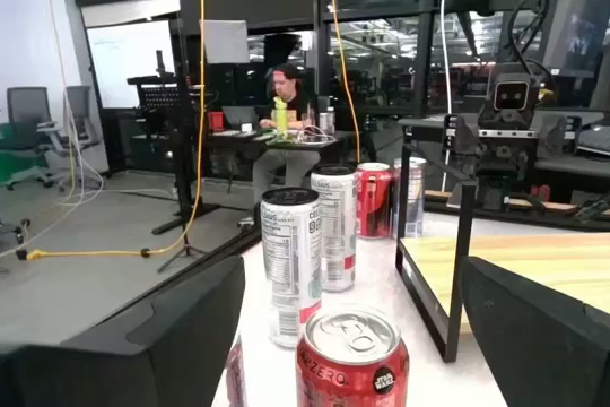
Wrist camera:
The distance separating the silver can seen at (x=333, y=176) from the fingertips is 326 millimeters.
